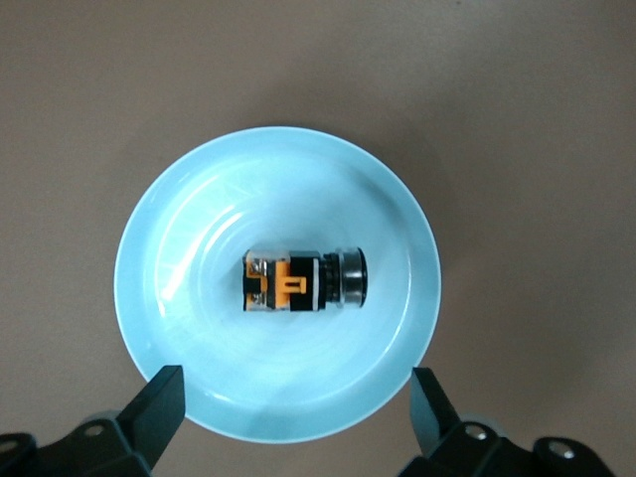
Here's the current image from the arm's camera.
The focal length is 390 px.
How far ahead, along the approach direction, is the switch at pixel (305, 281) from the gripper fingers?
40 mm.
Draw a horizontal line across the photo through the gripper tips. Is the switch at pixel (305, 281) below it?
No.
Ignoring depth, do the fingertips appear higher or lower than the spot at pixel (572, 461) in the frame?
Higher.
